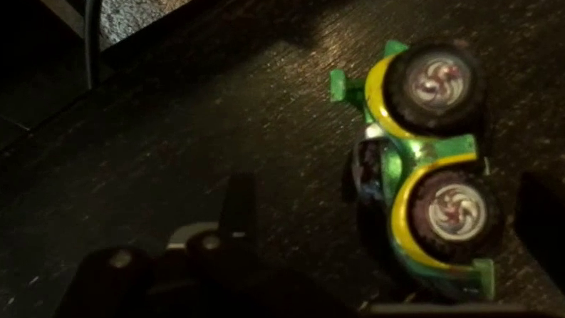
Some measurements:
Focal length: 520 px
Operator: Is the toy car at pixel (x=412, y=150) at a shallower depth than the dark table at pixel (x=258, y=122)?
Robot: yes
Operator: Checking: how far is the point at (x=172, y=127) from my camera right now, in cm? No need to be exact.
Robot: approx. 23 cm
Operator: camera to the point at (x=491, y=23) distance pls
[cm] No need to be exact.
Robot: approx. 22 cm
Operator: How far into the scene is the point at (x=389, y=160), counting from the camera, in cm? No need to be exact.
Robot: approx. 16 cm
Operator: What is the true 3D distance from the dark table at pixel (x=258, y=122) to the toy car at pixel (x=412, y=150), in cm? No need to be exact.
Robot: approx. 8 cm
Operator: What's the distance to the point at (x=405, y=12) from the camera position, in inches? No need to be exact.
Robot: approx. 9 in
